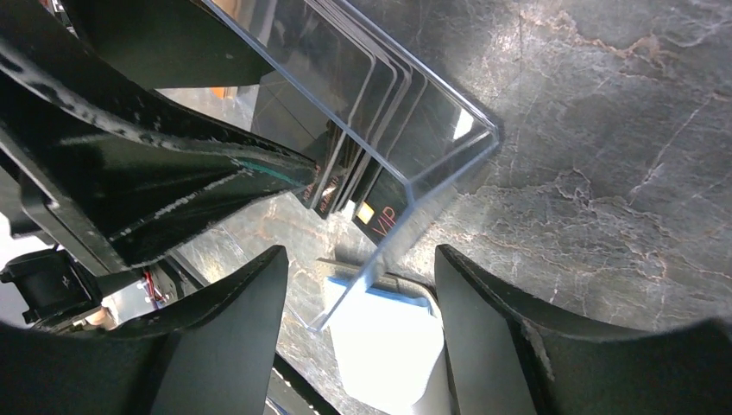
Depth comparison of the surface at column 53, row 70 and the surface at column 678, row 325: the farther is the surface at column 678, row 325.
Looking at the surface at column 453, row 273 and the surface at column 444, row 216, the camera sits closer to the surface at column 453, row 273.
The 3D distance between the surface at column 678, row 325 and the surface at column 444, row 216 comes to 9.0 cm.
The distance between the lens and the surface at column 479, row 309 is 9.2 cm.
